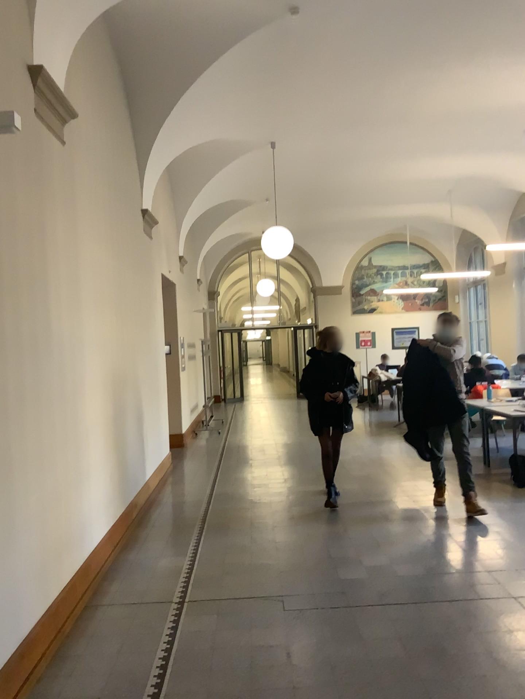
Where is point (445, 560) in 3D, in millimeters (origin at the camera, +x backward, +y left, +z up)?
(-4121, -1306, -1545)

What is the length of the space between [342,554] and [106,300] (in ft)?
8.96

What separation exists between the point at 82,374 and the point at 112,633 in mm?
1637

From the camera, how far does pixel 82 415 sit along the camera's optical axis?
3945mm

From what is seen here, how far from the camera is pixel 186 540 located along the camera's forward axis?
188 inches

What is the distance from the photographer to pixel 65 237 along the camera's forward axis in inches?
148

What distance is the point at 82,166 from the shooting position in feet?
14.1

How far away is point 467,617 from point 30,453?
258 cm

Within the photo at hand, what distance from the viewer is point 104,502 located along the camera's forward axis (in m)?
4.52

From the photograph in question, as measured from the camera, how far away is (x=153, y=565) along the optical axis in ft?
14.0

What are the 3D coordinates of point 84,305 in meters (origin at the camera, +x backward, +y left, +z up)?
(-4.12, 1.25, 0.26)

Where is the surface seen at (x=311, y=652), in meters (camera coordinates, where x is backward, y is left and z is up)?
(-2.99, -0.26, -1.60)

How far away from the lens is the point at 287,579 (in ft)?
12.9

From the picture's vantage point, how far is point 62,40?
3592 millimetres

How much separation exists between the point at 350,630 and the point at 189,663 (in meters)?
0.89

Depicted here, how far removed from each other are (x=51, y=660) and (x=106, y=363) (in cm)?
226

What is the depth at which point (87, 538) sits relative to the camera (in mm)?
3992
